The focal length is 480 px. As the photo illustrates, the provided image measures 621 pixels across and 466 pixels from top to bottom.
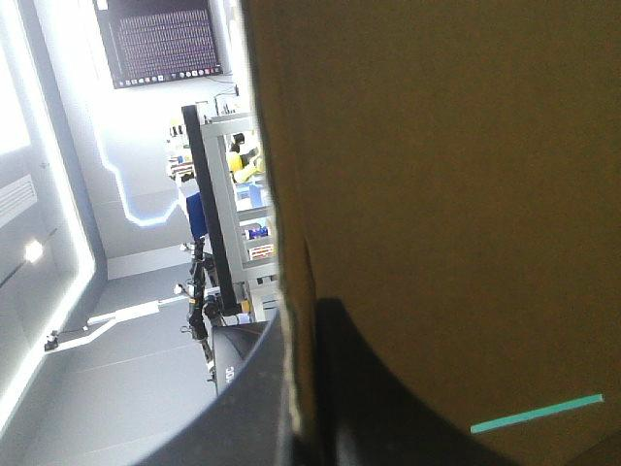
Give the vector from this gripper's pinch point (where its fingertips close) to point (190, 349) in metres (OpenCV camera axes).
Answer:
(-0.954, 1.128, 3.843)

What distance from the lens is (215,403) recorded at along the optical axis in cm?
7.5

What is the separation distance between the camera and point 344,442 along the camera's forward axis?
6.5 cm

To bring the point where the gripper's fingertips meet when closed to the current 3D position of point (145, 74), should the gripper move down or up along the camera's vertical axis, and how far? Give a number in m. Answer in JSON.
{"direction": "up", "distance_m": 1.288}

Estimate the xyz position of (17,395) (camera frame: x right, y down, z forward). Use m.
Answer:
(-2.083, 1.349, 3.500)

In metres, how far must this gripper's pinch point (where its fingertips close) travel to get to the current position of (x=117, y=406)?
3.903

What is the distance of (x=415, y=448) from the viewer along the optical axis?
6.1 cm

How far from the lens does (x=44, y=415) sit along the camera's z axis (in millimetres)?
3465

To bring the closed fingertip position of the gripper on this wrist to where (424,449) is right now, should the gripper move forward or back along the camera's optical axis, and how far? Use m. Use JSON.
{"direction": "back", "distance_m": 0.060}

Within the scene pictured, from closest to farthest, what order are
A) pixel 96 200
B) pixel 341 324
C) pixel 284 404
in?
pixel 284 404 → pixel 341 324 → pixel 96 200

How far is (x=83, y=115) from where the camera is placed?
14.732 ft

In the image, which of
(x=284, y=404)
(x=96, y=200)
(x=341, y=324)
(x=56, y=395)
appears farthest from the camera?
(x=96, y=200)

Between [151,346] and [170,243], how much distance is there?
1284 mm

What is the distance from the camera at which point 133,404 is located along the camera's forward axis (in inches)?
138.21

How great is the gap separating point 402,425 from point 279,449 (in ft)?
0.057

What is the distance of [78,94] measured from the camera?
4.428 meters

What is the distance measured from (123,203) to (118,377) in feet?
5.804

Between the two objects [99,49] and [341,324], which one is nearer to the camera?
[341,324]

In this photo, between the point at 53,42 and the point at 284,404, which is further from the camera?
the point at 53,42

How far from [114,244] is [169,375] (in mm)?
1754

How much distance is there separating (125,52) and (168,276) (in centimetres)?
221.9

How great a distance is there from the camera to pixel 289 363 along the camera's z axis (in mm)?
86

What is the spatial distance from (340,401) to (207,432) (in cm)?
2.1

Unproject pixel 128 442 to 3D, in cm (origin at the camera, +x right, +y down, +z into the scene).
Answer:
(-118.8, 155.9, 323.9)

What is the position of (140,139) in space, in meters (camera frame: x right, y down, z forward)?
(-1.609, -0.676, 4.663)

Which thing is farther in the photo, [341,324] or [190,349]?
[190,349]

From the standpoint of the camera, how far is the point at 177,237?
5.023 m
